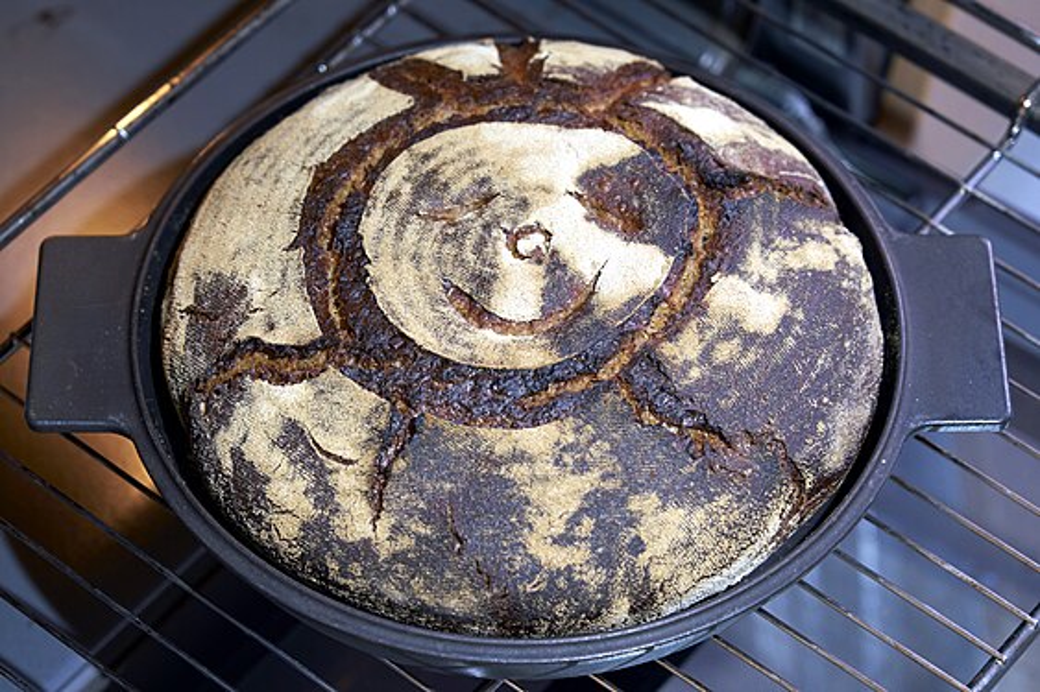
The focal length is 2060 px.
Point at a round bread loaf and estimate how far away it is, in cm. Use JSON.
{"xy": [520, 340], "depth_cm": 71.2}
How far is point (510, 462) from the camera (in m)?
0.699
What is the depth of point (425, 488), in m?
0.701
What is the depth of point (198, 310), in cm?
74.3
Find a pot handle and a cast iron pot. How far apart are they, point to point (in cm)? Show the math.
Pot handle: at (84, 334), depth ≈ 75.0 cm
Cast iron pot: at (137, 401), depth ≈ 73.6 cm
Gap in the image plane ≈ 3.3 cm
Depth gap = 75.0 − 73.6 = 1.4 cm
Distance = √(gap in the image plane² + depth gap²) = √(3.3² + 1.4²) = 3.6 cm
